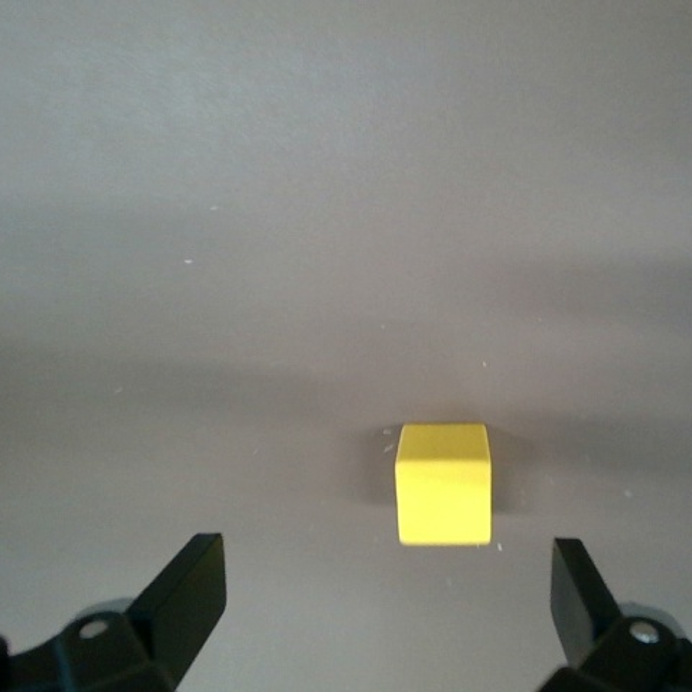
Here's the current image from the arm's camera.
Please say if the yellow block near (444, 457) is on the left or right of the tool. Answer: right
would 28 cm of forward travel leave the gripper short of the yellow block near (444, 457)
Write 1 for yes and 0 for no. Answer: 0
